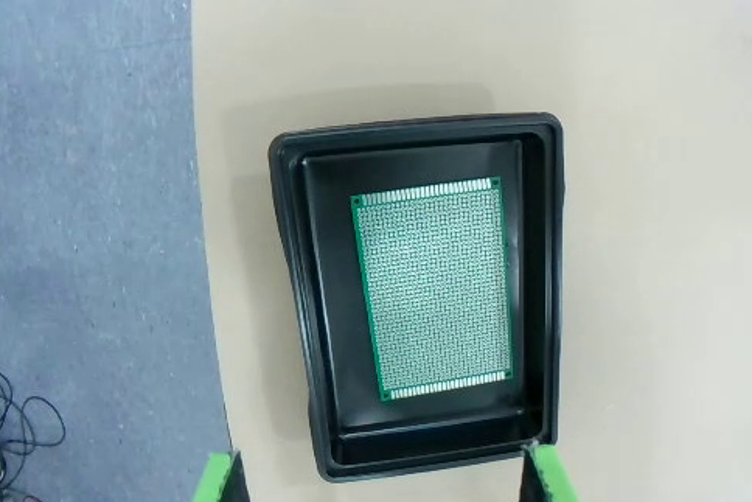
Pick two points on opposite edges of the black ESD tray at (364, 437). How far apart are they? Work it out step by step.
Physical size ≈ 13.1 cm
Edges: (297, 309), (559, 278)
Apparent size = √((559 − 297)² + (309 − 278)²) = 264 px
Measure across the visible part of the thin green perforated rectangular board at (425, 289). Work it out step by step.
Physical size ≈ 7.8 cm
Edges: (365, 298), (507, 279)
Apparent size = √((507 − 365)² + (298 − 279)²) = 143 px
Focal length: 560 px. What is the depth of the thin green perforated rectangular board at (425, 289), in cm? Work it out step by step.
Depth = focal length × physical size / apparent size = 560 × 7.8 / 143 = 30.5 cm
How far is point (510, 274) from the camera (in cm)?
30.2
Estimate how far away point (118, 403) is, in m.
1.242
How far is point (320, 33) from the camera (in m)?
0.256
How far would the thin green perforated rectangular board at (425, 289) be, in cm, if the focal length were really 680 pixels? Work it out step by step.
Depth = focal length × physical size / apparent size = 680 × 7.8 / 143 = 37.1 cm
